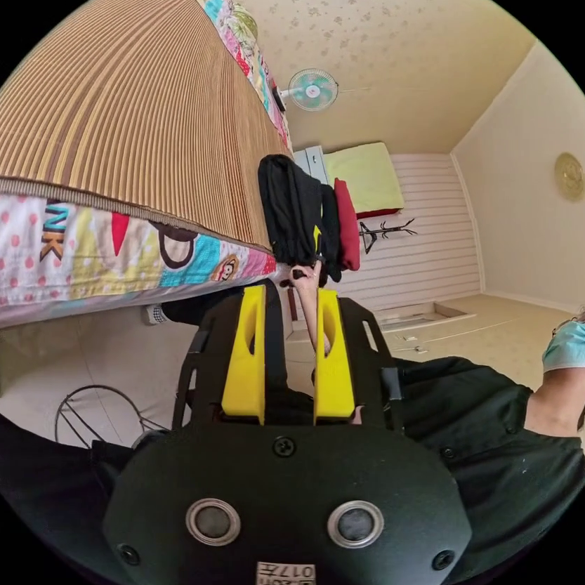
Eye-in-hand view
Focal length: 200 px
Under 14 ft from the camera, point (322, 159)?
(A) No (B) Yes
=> B
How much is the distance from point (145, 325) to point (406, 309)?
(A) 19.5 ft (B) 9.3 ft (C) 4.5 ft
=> B
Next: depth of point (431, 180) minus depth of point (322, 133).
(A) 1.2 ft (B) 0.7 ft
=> A
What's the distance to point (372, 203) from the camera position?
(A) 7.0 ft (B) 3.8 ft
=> A
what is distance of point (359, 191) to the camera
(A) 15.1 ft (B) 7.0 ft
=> B
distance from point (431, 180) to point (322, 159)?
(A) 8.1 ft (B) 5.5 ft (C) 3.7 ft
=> B
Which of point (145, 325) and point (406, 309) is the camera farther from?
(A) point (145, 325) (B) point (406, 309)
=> B
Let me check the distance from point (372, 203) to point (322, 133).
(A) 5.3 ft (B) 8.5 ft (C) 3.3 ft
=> C
